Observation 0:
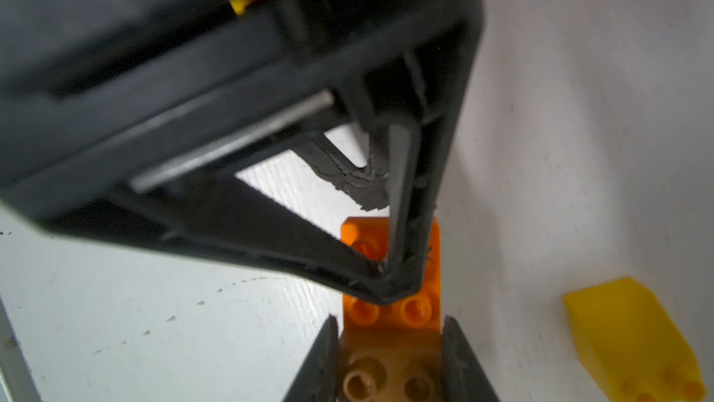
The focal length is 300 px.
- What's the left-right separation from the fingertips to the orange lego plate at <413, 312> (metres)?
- Right by 0.008 m
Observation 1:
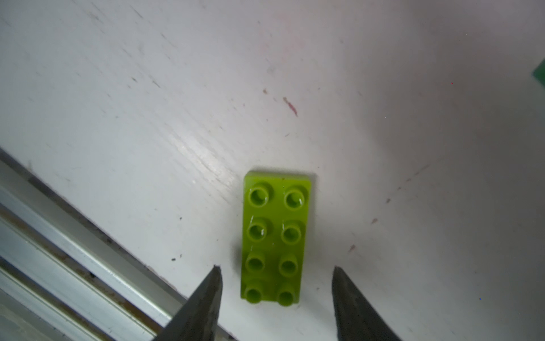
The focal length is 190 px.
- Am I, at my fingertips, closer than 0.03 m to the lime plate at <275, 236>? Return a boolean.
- True
